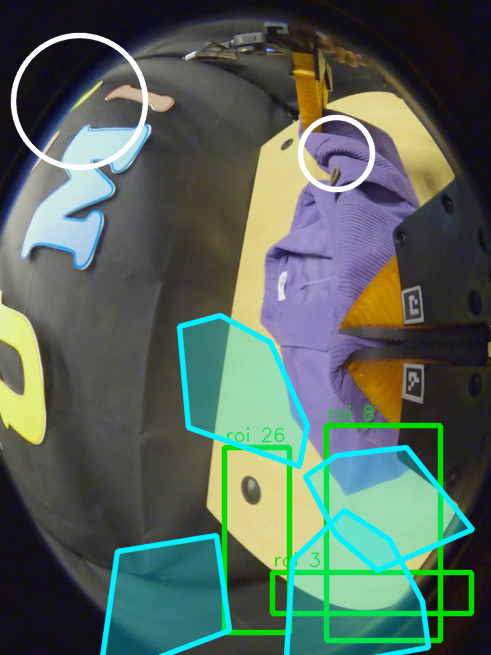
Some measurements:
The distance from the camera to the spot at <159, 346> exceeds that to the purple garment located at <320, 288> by 10.2 centimetres.
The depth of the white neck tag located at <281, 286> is 36.3 centimetres.
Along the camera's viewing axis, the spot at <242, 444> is 37.3 centimetres out.
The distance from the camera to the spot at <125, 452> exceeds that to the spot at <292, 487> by 9.4 centimetres.
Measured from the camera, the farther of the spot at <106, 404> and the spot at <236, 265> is the spot at <236, 265>.
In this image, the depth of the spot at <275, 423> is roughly 32.1 centimetres.
